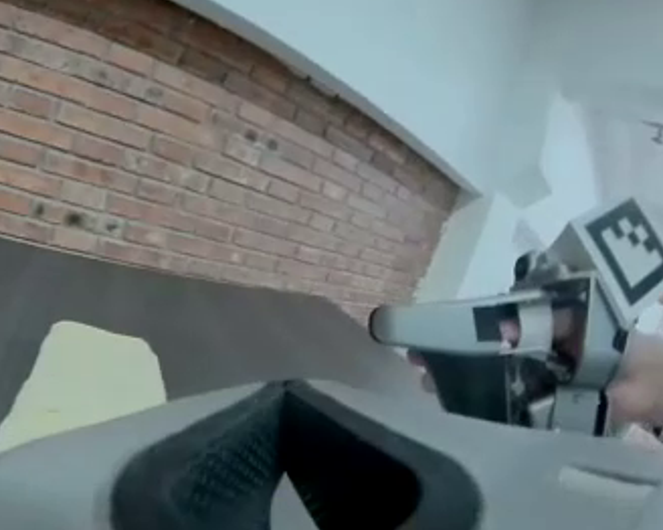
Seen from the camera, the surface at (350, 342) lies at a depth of 86.2 cm.
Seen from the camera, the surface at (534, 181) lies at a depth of 137.5 cm.
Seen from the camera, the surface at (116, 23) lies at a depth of 47.1 cm.
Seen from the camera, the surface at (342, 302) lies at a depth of 127.0 cm.
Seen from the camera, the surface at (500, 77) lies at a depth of 125.4 cm.
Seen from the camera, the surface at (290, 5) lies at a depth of 58.8 cm.
